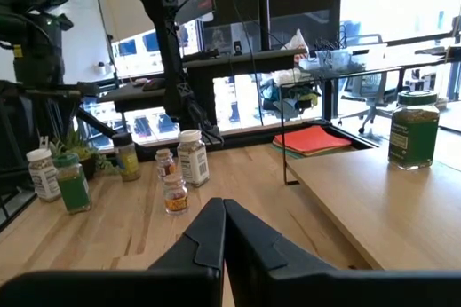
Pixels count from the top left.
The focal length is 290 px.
Could you work out how far sideways the hand needs to shift to line up with the green-lidded jar at <417, 114>?
Answer:
right 0.290 meters
Measured only along the gripper's pointing direction, how far away from the fingertips is the green-lidded jar at <417, 114>?
Answer:
0.295 meters
